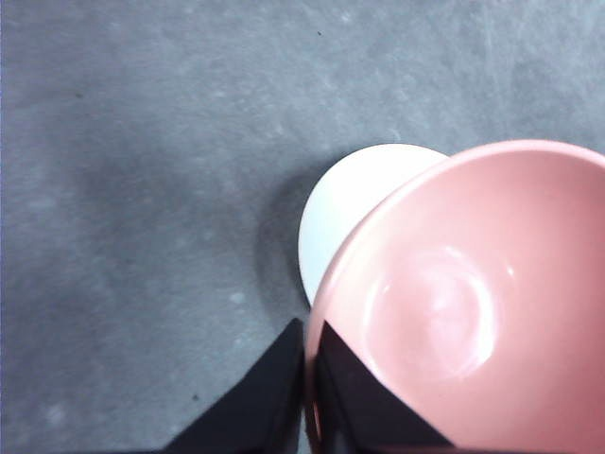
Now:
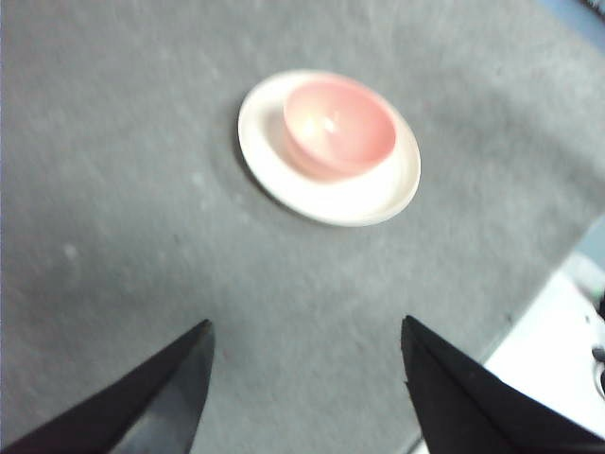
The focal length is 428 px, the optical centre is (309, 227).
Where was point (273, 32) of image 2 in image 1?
[360, 67]
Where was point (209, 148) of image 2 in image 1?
[259, 247]
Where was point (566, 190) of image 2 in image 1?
out of view
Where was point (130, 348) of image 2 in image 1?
out of view
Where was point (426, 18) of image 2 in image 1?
[557, 49]
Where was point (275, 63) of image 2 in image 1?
[357, 116]
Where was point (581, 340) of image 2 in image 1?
out of view
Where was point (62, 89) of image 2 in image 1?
[80, 152]
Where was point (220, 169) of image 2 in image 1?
[270, 282]
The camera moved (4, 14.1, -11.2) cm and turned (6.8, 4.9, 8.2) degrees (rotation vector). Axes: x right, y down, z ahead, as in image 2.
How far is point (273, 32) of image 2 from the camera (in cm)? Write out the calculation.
Match in image 1: (360, 67)
Lens distortion: small
Corrected for the turn = (360, 67) rotated by (-6.8, -4.9, -8.2) degrees = (303, 120)
Parallax in y = 120 - 32 = 88 px
Pixels from centre = 120 - 227 = -107 px
Depth = (focal length * move down - pixels from centre * move ahead) / parallax = (428 * 14.1 - (-107) * (-11.2)) / 88 = (6034.8 - 1198.4) / 88 = 4836.4 / 88 = 55.0 cm
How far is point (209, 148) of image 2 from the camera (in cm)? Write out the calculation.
Match in image 1: (259, 247)
Lens distortion: small
Corrected for the turn = (259, 247) rotated by (-6.8, -4.9, -8.2) degrees = (228, 309)
Parallax in y = 309 - 148 = 161 px
Pixels from centre = 309 - 227 = 82 px
Depth = (focal length * move down - pixels from centre * move ahead) / parallax = (428 * 14.1 - 82 * (-11.2)) / 161 = (6034.8 - (-918.4)) / 161 = 6953.2 / 161 = 43.2 cm
